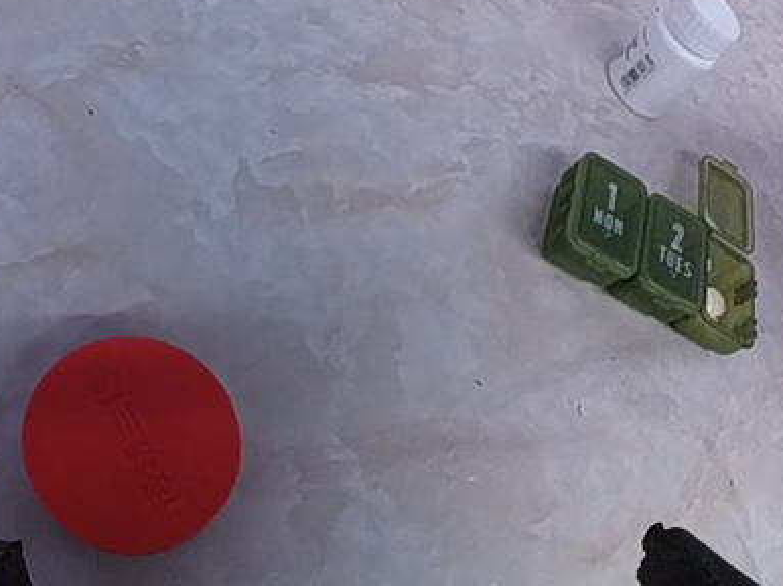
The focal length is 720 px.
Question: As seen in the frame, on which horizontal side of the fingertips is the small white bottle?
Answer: right

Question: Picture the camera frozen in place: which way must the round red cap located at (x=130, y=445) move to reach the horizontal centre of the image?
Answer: right

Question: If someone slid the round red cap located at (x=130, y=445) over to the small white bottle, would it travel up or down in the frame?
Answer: up

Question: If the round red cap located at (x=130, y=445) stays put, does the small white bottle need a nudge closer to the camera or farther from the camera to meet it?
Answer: closer

